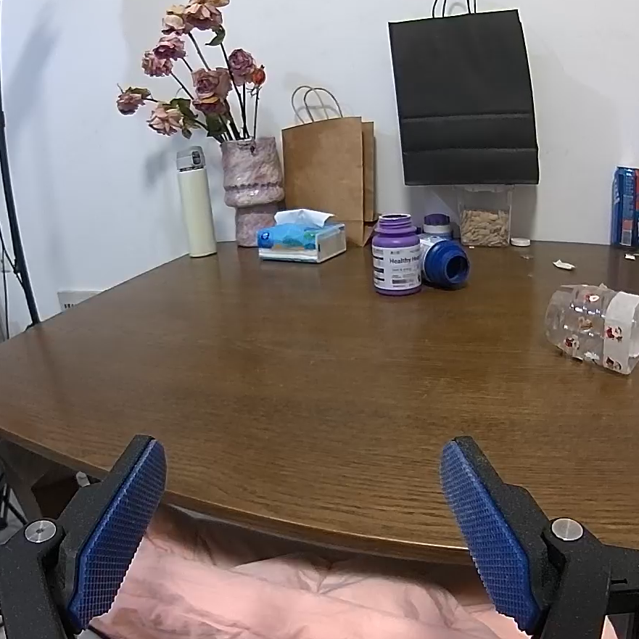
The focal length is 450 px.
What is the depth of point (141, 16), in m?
0.957
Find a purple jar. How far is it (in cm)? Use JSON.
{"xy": [396, 238], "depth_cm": 54.5}
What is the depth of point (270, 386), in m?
0.378
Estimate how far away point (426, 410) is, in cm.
31.9
